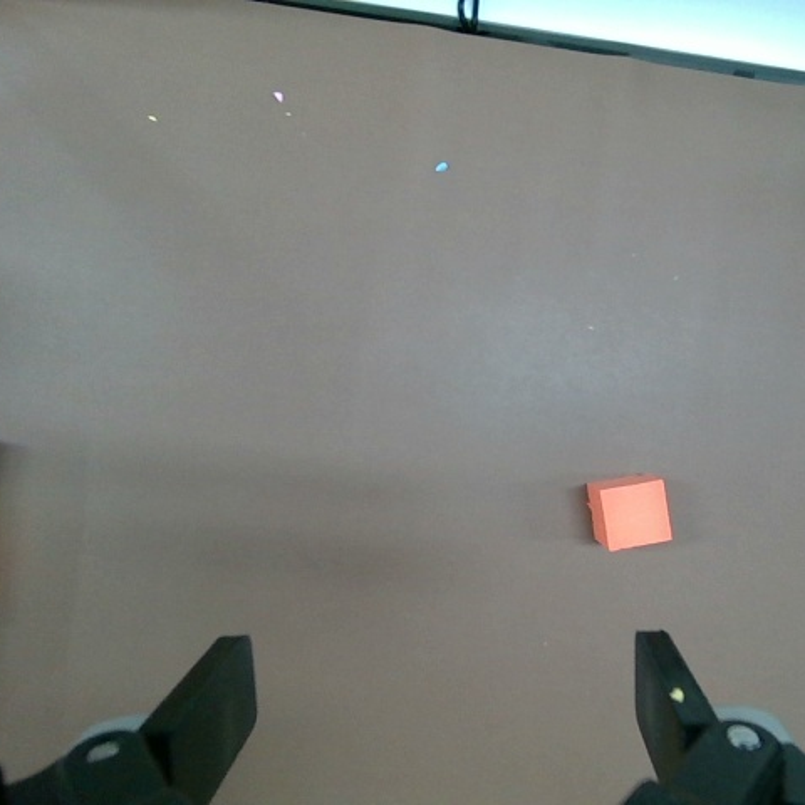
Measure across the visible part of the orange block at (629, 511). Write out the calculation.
True span ≈ 6.4 cm
Endpoints: (624, 477), (635, 545)
Span in the image = sqrt((635 - 624)^2 + (545 - 477)^2) = 69 px
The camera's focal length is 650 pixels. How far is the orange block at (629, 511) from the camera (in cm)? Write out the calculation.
Depth = focal length * true span / span in the image = 650 * 6.4 / 69 = 60.3 cm
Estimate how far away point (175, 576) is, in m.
0.647
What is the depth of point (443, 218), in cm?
65.9
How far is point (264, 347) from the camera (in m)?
0.650
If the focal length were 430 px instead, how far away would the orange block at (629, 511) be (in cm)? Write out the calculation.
Depth = focal length * true span / span in the image = 430 * 6.4 / 69 = 39.9 cm
